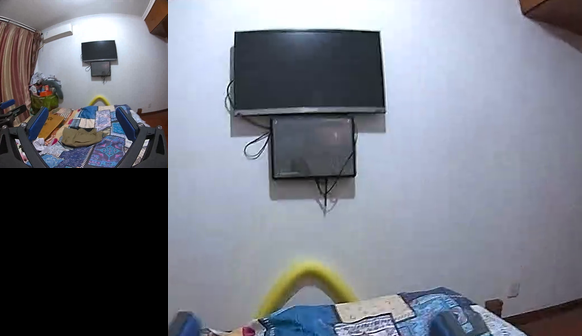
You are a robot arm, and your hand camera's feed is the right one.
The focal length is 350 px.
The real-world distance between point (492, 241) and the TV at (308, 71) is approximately one hundred thirty-nine centimetres.
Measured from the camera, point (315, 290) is one hundred sixty-four centimetres away.
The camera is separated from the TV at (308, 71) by one hundred sixty-two centimetres.
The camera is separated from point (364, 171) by one hundred seventy-five centimetres.
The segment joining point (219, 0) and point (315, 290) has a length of one hundred sixty-three centimetres.
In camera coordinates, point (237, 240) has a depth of one hundred fifty-seven centimetres.
